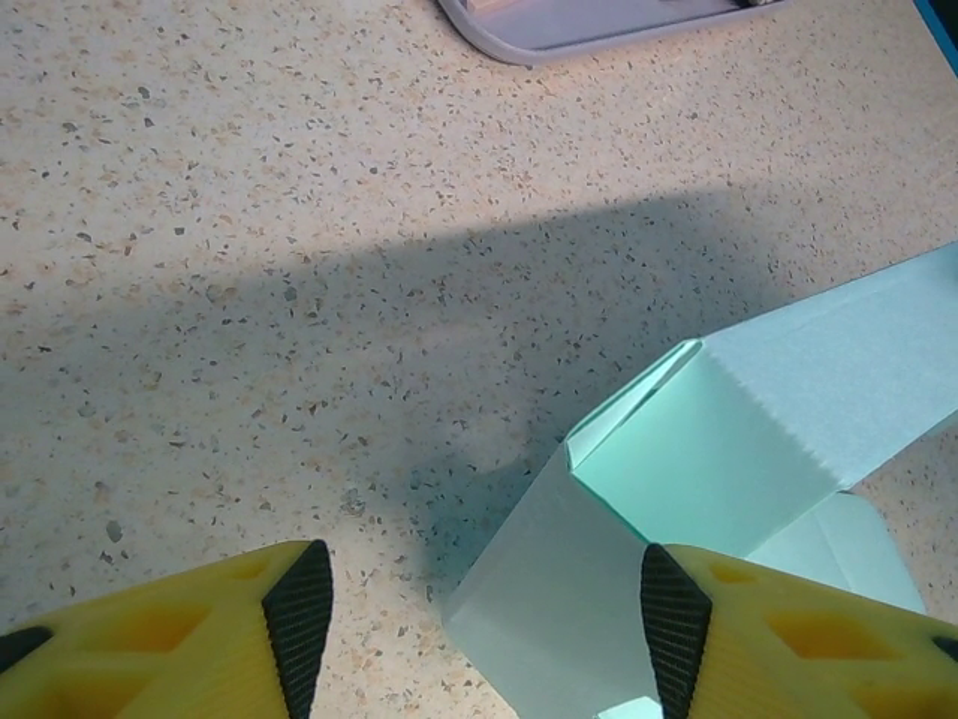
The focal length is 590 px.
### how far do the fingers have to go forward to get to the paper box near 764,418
~1.3 inches.

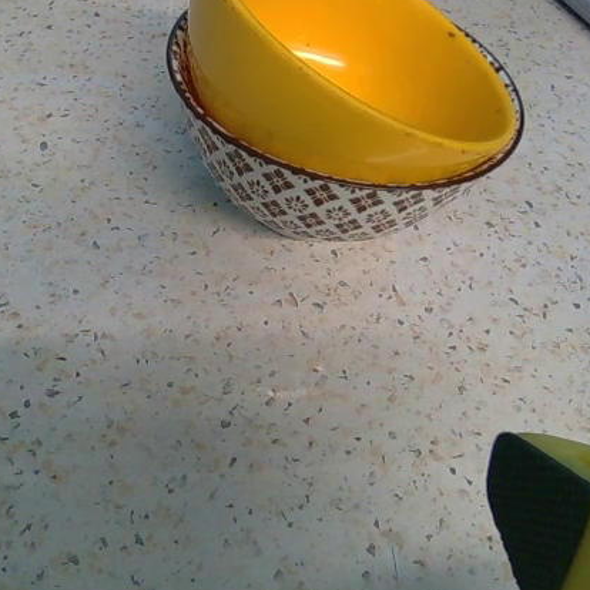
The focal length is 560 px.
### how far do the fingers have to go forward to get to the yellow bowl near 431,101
~5.5 inches.

